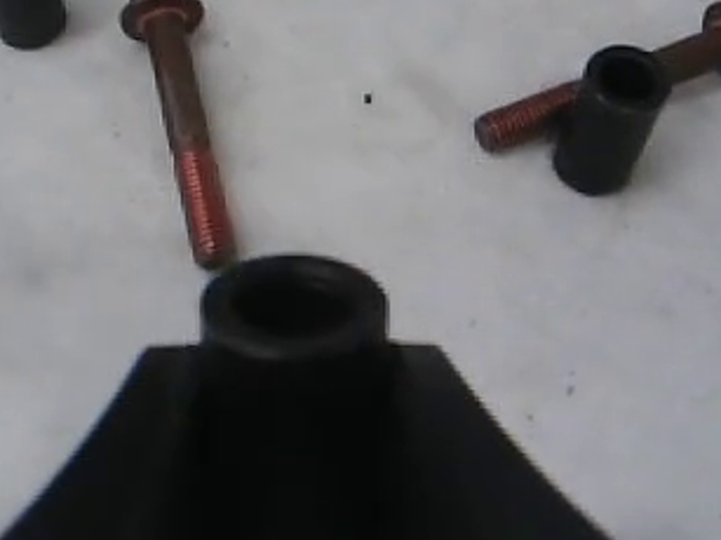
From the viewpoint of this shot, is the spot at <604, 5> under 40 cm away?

yes

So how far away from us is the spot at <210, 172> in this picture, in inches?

10.0 in

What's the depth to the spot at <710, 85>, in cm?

28.3 cm

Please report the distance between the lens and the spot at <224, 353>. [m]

0.104 m

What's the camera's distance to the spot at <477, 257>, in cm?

25.8 cm

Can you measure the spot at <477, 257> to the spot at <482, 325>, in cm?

1.6 cm

